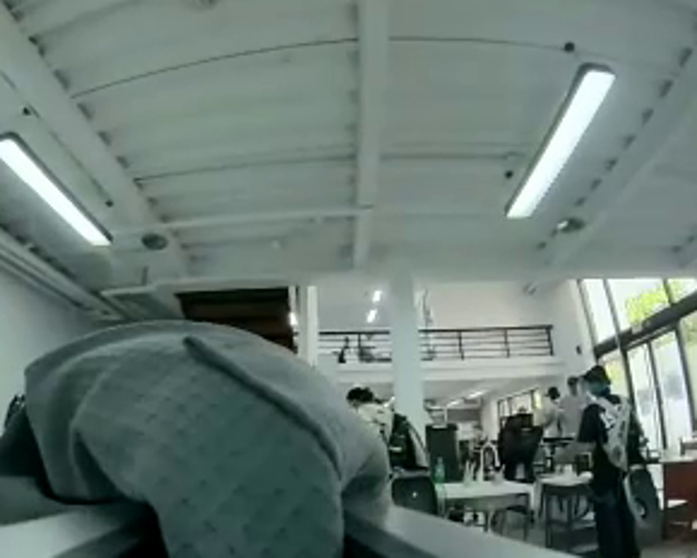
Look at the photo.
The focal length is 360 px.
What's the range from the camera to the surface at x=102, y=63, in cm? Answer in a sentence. The camera sees the surface at x=102, y=63 at a depth of 142.3 cm.
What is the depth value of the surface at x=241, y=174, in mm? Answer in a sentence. The range from the camera to the surface at x=241, y=174 is 2372 mm.
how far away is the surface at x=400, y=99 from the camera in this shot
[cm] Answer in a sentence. The surface at x=400, y=99 appears at a camera distance of 194.9 cm.
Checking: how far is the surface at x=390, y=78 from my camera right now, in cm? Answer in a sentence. The range from the camera to the surface at x=390, y=78 is 181.3 cm.
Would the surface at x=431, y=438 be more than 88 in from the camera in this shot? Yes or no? yes
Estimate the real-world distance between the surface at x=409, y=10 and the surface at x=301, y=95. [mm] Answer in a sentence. The direct distance between the surface at x=409, y=10 and the surface at x=301, y=95 works out to 690 mm.
